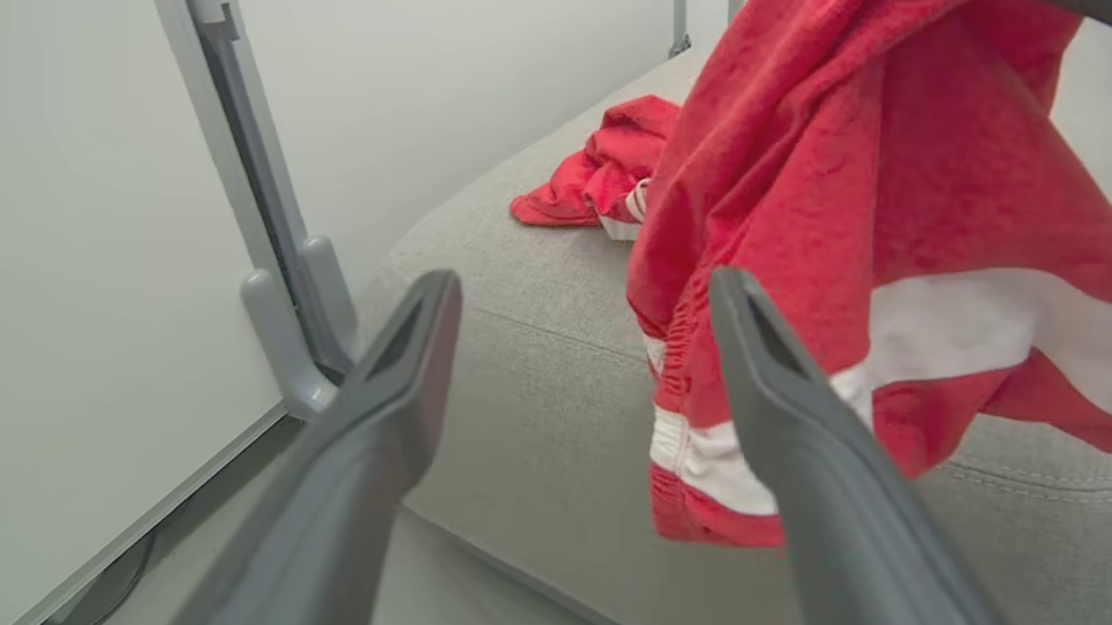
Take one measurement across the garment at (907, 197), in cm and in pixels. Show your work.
Real size ≈ 14.1 cm
Edge pixels: (639, 238), (1085, 170)
Apparent size = sqrt((1085 - 639)^2 + (238 - 170)^2) = 451 px
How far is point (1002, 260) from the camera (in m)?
0.207
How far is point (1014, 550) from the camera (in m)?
0.296
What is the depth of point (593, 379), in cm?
40.2
